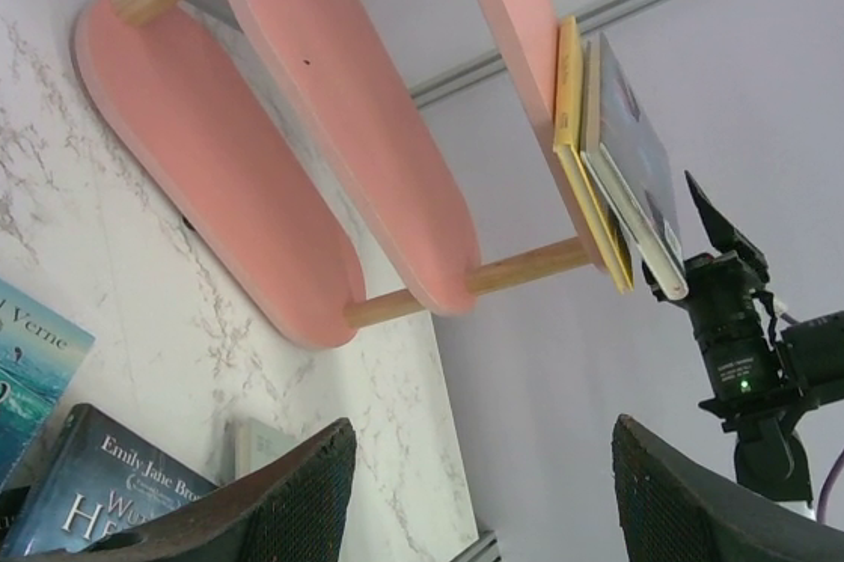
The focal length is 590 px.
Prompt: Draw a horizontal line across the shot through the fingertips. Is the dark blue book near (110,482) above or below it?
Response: below

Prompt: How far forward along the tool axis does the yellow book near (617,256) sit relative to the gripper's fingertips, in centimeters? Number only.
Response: 27

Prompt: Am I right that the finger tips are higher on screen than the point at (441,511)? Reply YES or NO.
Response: YES

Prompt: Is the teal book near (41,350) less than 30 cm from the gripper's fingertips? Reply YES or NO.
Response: NO

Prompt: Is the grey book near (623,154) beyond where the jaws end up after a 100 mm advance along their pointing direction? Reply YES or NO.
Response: YES

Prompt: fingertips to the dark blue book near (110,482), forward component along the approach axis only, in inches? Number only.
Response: 4

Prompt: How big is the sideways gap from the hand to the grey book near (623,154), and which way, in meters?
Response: right: 0.10

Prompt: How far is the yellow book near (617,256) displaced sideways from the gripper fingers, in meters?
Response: right: 0.10

